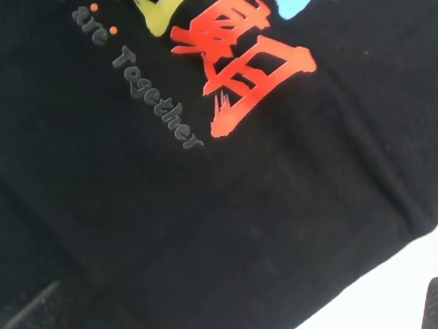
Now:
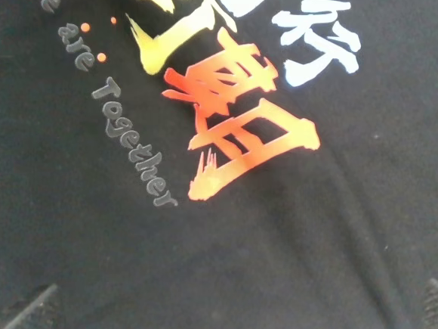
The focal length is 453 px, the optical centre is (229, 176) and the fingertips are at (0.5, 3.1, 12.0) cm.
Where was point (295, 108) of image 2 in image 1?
[290, 39]
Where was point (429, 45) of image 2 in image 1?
out of view
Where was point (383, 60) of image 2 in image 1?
out of view
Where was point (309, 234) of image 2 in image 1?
[320, 148]
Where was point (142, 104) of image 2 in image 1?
[156, 64]
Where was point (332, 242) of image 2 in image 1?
[341, 151]
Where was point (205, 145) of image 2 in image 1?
[217, 89]
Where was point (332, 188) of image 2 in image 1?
[333, 105]
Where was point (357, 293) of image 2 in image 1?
[371, 191]
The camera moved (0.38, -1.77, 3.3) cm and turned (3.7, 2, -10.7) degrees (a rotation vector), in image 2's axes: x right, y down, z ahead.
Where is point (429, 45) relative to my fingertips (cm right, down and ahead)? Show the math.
In image 1: out of view, so can't triangulate
Estimated depth: about 21.2 cm
Right of the camera: about 9.2 cm
Down from the camera: about -6.0 cm
Offset = (right, down, depth) - fingertips = (9.2, -6.0, 21.2) - (0.5, 3.1, 12.0) = (8.7, -9.1, 9.2) cm
Between the fingers? no
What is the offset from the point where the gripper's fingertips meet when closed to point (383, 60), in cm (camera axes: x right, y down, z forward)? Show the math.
In image 1: out of view, so can't triangulate
Estimated depth: about 21.3 cm
Right of the camera = (x - centre x) * depth / focal length = (383 - 229) * 21.3 / 453 = 7.2 cm
Down from the camera = (y - centre y) * depth / focal length = (60 - 176) * 21.3 / 453 = -5.5 cm
Offset = (right, down, depth) - fingertips = (7.2, -5.5, 21.3) - (0.5, 3.1, 12.0) = (6.7, -8.6, 9.3) cm
Between the fingers? no
